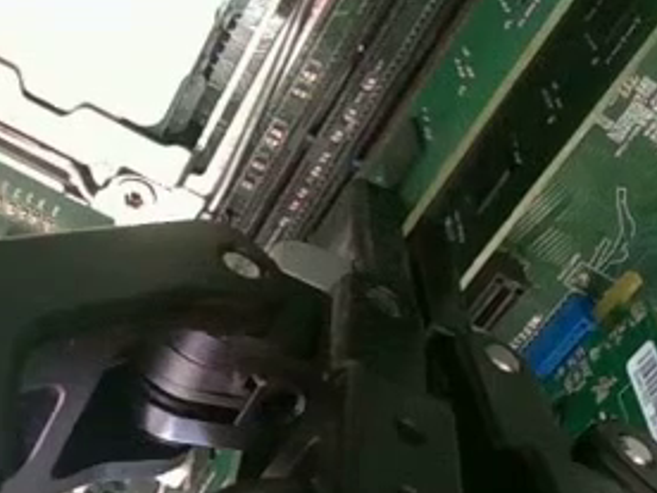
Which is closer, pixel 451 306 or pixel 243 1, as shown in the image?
pixel 451 306

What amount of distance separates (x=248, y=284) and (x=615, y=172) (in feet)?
0.309

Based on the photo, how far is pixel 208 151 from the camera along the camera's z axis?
0.183m

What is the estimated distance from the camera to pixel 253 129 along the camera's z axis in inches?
7.13

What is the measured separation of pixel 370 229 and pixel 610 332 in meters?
0.061

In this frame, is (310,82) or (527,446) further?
(310,82)

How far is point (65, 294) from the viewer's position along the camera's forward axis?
9.8cm

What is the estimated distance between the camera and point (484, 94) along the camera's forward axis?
0.153 meters

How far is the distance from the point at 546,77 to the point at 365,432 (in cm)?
9.2

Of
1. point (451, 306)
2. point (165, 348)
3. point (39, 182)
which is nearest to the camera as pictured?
point (165, 348)

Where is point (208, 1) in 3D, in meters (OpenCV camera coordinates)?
(-0.021, -0.042, 0.165)

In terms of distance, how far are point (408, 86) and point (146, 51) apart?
0.048 meters

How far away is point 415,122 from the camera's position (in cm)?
17.3

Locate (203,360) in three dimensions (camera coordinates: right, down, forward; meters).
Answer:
(-0.015, 0.014, 0.114)

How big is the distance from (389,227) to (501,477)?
0.055 m

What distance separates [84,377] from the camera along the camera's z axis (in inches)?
4.09

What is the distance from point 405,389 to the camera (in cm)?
10.4

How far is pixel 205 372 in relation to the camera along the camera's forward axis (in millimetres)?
114

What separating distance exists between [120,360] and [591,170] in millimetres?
110

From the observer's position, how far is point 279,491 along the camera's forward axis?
0.089 metres

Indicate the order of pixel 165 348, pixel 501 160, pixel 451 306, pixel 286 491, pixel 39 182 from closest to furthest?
pixel 286 491 → pixel 165 348 → pixel 451 306 → pixel 501 160 → pixel 39 182

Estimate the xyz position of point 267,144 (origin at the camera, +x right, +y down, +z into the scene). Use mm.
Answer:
(-12, -20, 184)
